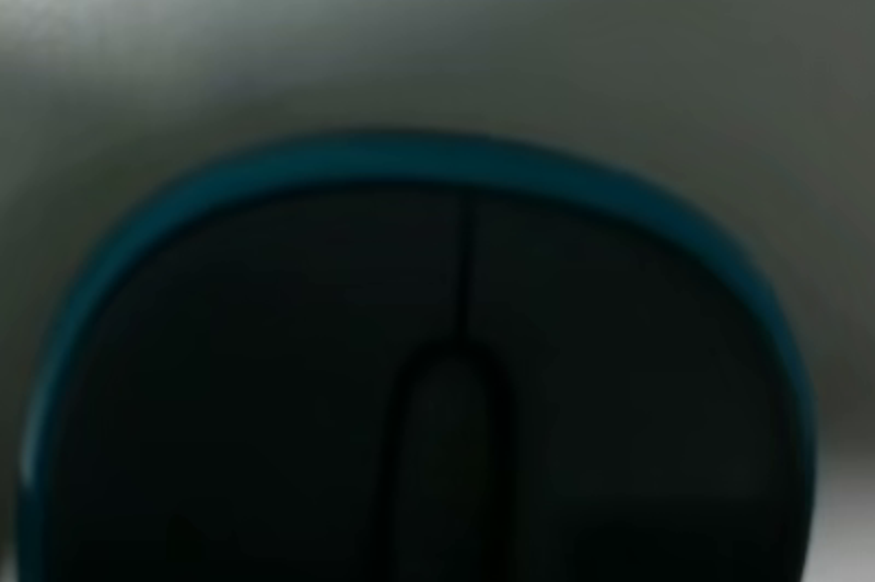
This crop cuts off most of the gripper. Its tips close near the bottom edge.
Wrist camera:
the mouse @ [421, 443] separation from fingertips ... 3.7 cm
